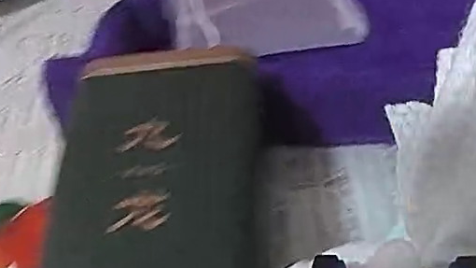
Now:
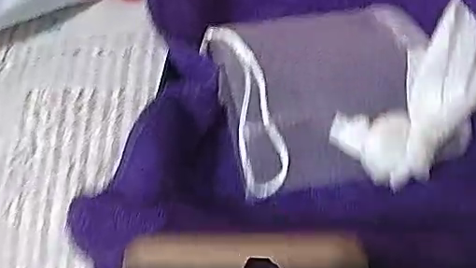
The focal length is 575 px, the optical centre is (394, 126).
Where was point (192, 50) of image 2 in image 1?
out of view
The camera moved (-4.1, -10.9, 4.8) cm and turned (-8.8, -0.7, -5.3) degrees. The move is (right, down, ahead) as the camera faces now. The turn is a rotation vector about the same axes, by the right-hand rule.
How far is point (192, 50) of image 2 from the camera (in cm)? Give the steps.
Same point in image 1: out of view, so can't triangulate
Depth ~ 23.5 cm
